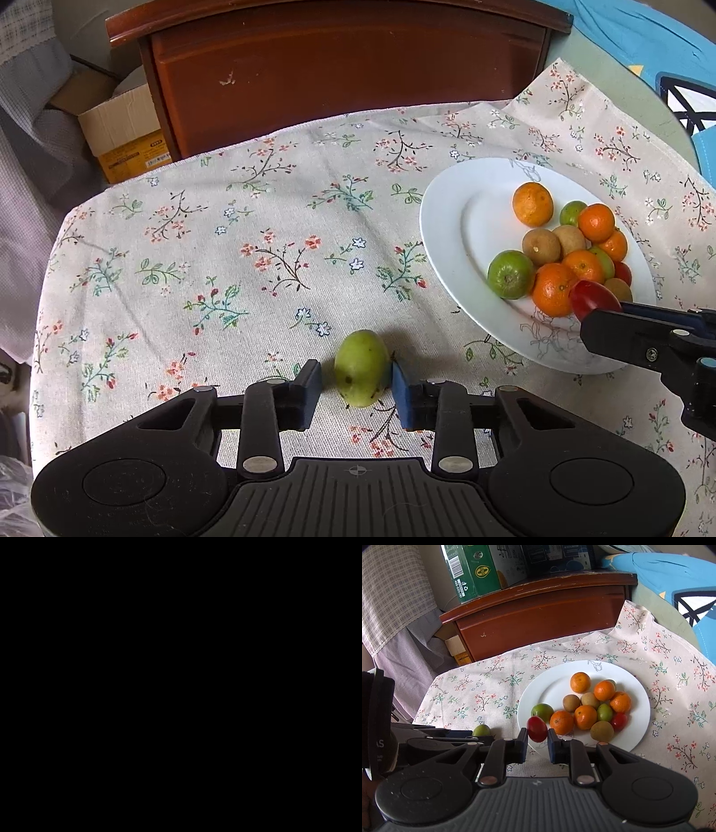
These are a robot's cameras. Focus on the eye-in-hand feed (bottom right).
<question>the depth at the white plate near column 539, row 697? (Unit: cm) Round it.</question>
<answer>From where the picture was taken, the white plate near column 539, row 697 is about 27 centimeters away.</answer>
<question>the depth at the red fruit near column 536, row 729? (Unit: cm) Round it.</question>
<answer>From where the picture was taken, the red fruit near column 536, row 729 is about 14 centimeters away.</answer>
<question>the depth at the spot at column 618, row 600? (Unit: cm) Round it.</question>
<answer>From where the picture was taken, the spot at column 618, row 600 is about 32 centimeters away.</answer>
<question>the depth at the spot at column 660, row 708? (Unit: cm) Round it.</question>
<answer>From where the picture was taken, the spot at column 660, row 708 is about 20 centimeters away.</answer>
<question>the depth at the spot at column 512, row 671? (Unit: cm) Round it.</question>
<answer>From where the picture was taken, the spot at column 512, row 671 is about 36 centimeters away.</answer>
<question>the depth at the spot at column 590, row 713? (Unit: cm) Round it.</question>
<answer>From where the picture was taken, the spot at column 590, row 713 is about 20 centimeters away.</answer>
